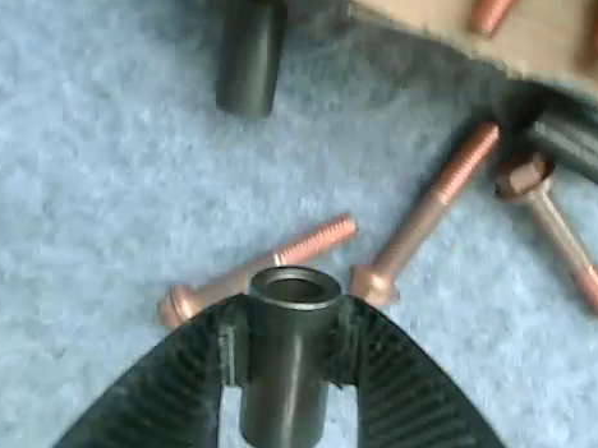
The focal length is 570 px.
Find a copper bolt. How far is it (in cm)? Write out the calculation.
Pixel: (184, 301)
Edges: (158, 314), (352, 217)
Size in the image = √((352 - 158)² + (314 - 217)²) = 217 px
Physical size ≈ 7.8 cm
Depth = focal length × physical size / size in the image = 570 × 7.8 / 217 = 20.5 cm
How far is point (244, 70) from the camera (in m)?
0.172
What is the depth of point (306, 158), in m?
0.194
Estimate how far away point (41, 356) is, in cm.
22.0
